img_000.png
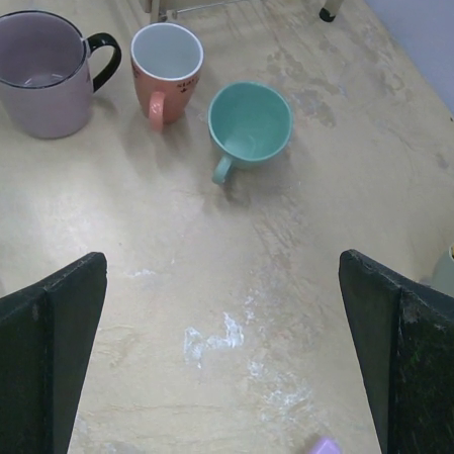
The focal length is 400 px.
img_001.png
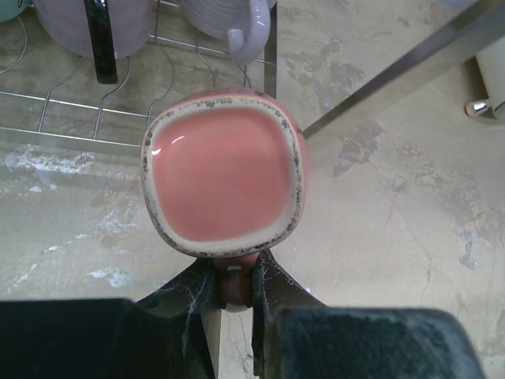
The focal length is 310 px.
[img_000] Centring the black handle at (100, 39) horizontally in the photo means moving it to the right.
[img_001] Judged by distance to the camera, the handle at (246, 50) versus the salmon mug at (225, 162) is farther.
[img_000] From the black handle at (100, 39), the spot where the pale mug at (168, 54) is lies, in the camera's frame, 2.4 inches to the right, 0.1 inches down and 1.0 inches forward.
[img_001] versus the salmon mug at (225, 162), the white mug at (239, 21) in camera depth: farther
